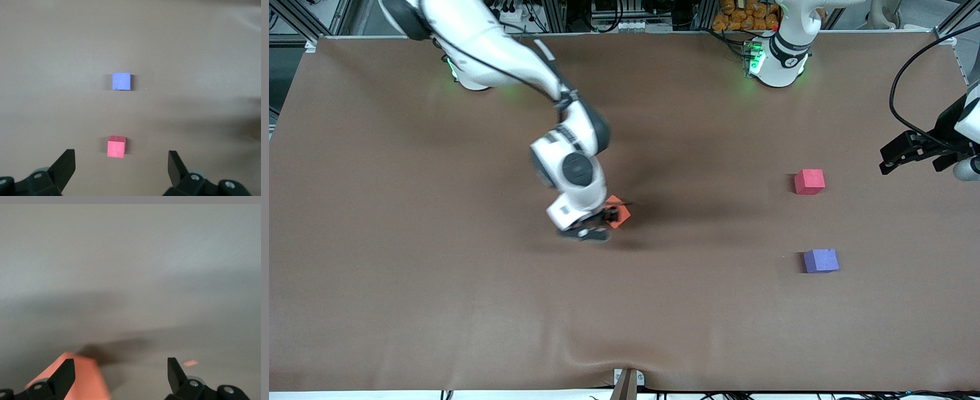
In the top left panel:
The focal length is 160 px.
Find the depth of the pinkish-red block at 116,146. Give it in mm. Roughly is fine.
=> 566
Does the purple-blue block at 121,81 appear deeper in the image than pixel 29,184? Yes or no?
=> Yes.
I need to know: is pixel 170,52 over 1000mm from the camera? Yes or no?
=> No.
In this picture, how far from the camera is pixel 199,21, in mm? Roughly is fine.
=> 574
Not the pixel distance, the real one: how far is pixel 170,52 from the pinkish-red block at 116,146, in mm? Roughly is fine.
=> 397
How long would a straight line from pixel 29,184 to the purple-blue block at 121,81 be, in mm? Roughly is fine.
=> 464
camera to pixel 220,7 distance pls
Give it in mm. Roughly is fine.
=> 568
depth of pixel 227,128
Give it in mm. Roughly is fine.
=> 606
